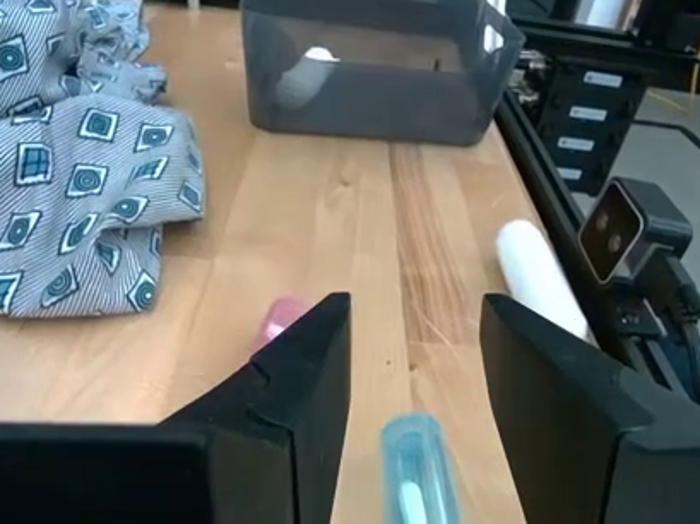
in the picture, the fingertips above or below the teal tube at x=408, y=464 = above
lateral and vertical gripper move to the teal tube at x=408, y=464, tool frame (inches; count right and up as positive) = (0.2, -3.1)
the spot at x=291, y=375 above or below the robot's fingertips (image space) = below
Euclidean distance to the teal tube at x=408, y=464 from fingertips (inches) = 3.5
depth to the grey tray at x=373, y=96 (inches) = 13.8
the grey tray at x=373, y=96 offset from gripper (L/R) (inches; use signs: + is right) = -0.1
